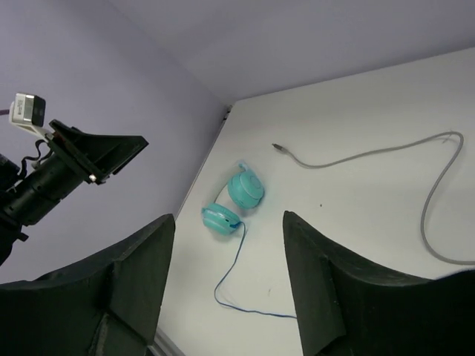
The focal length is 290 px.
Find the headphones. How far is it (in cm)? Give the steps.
Position in the image: (245, 185)
Edges: (208, 227), (255, 173)
Span in the image = √((255 - 208)² + (227 - 173)²) = 72 px
Actual span ≈ 15.8 cm
Depth = focal length · actual span / span in the image = 290 · 15.8 / 72 = 63.6 cm
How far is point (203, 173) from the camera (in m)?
0.900
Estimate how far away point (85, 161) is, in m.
0.399
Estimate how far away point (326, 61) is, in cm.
67.0
